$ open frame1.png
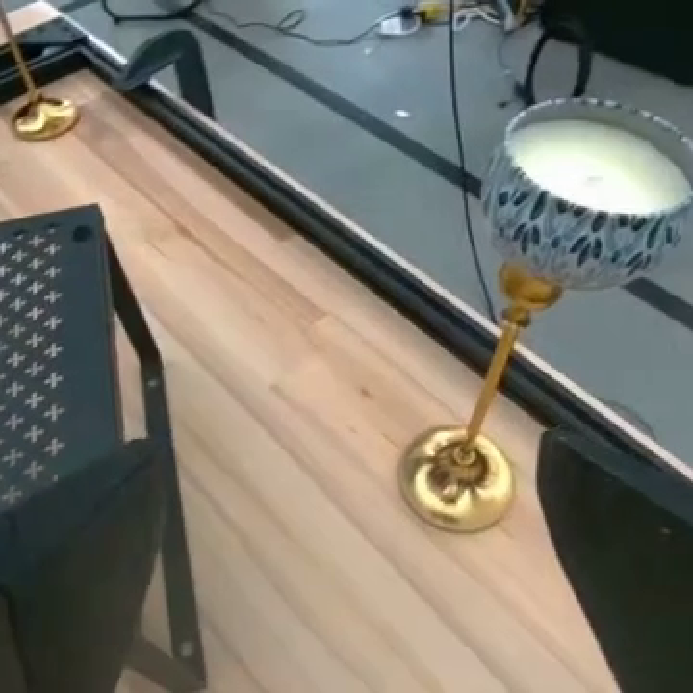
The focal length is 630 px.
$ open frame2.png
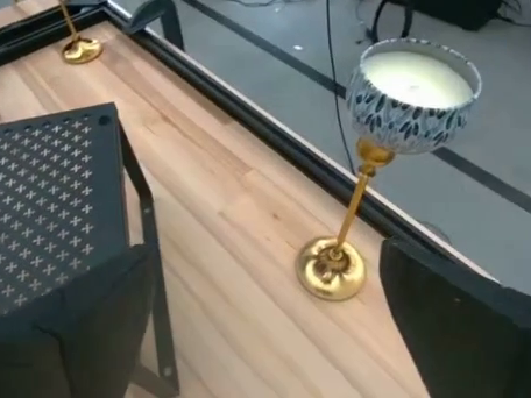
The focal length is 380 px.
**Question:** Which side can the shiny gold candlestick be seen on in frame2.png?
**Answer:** left

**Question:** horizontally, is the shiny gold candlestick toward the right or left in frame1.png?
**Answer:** left

